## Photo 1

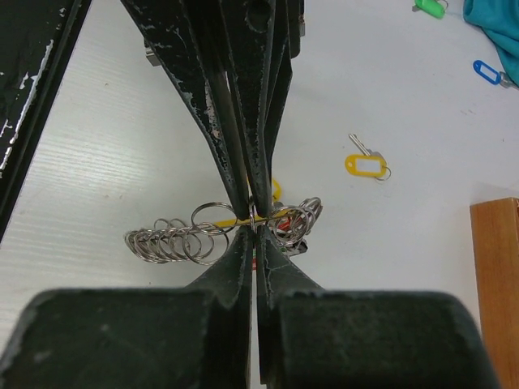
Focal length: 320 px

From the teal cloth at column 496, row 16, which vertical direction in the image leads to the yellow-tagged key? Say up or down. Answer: down
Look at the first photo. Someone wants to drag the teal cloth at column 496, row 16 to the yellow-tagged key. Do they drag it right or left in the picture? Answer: left
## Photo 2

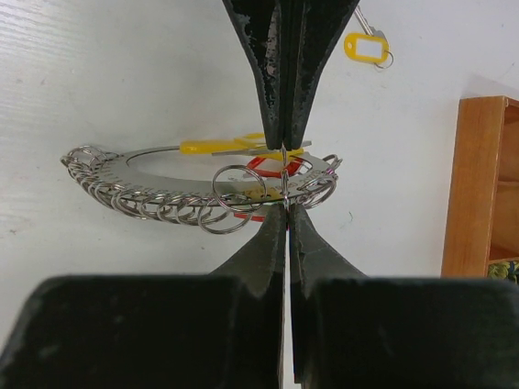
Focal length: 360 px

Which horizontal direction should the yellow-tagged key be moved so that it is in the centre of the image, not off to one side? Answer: left
